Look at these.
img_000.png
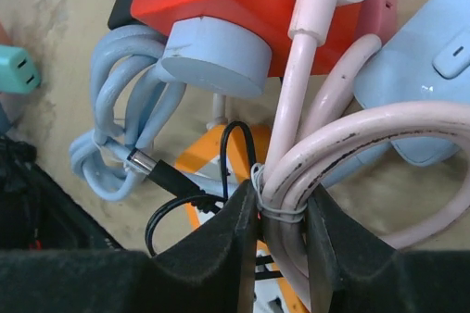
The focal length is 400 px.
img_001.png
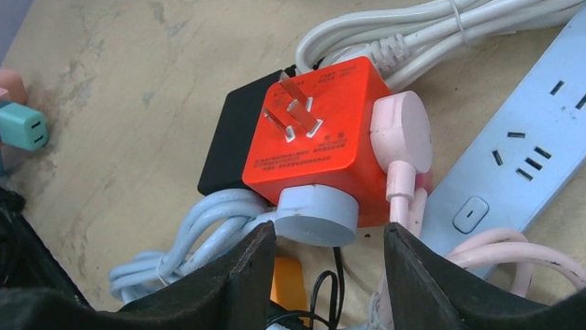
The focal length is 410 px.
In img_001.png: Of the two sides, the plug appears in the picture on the left.
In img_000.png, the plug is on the left.
